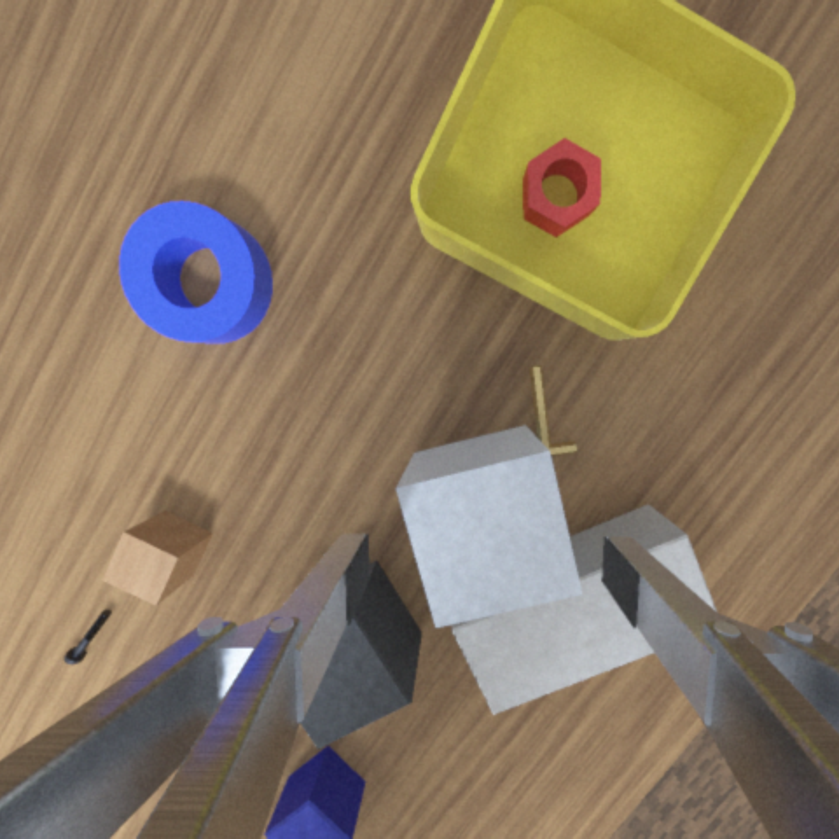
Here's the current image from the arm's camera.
Seen from the gripper's frame, the fingertips reach the tray seen at x=624, y=105 by moving 6.8cm right, 18.8cm up and 7.3cm forward.
To center the block seen at x=367, y=665 on the tool axis, the gripper moves 5.0cm left and 6.6cm down.
In the photo, the nut seen at x=568, y=168 is found to the right of the gripper.
Of the hex key seen at x=542, y=415 and the block seen at x=488, y=526, the fingertips are closer to the block.
The side offset from the fingertips to the block seen at x=572, y=626 works out to 4.3cm right.
Along the gripper's own axes, the roll of tape seen at x=163, y=264 is offset from the fingertips by 15.1cm left, 11.5cm up and 6.7cm forward.
The remaining forward travel before the fingers are even with the block seen at x=367, y=665 is 3.3cm.
Centering the claw on the surface at x=694, y=462 means moving it 11.7cm right and 1.6cm up.
